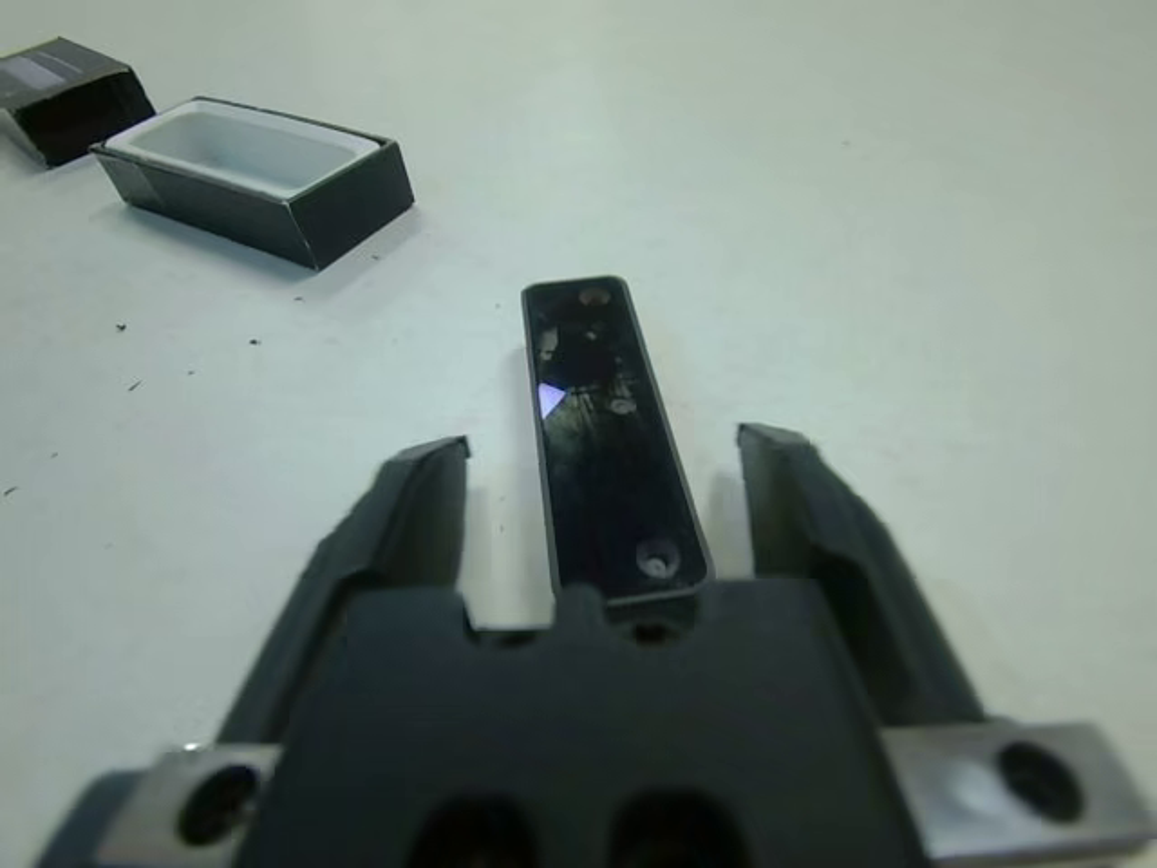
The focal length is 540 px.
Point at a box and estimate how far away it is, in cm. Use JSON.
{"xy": [237, 198], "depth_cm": 16.4}
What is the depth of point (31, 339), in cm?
15.3
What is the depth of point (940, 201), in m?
0.19
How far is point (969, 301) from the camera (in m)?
0.15
